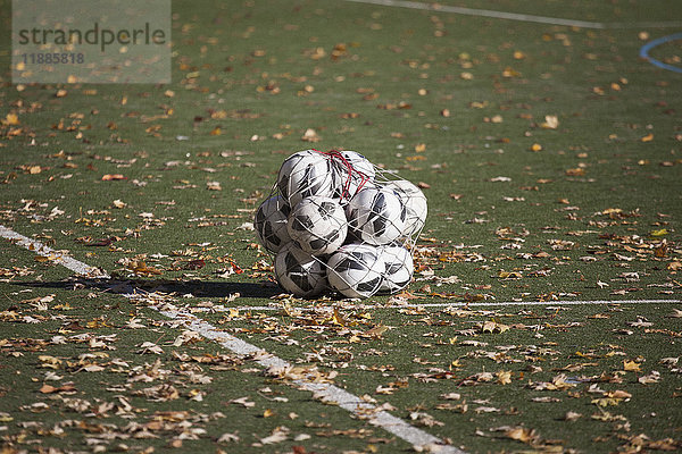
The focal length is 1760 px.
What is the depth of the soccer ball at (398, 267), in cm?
1342.2
